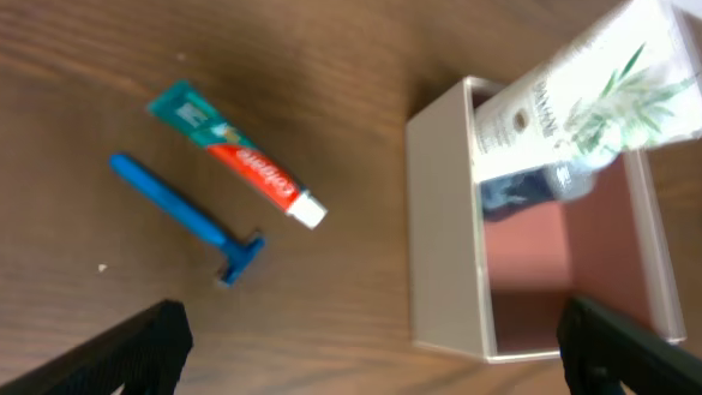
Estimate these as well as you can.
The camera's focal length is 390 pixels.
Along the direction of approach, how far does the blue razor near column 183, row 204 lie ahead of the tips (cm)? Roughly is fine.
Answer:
16 cm
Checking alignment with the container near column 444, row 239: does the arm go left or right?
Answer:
right
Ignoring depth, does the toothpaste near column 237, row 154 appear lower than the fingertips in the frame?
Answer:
no
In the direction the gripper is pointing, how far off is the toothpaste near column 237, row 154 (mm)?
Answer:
191 mm
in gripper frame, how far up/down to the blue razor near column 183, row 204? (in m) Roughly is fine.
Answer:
0.06 m down
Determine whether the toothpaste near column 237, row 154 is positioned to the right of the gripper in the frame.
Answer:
no
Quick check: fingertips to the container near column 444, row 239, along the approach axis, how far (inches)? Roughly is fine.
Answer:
6 in
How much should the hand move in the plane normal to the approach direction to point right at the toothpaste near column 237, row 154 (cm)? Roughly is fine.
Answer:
9 cm left, 4 cm down
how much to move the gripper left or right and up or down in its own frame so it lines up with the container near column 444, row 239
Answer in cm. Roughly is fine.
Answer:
6 cm right, 9 cm down
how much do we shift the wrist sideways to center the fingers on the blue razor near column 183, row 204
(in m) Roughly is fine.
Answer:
0.12 m left
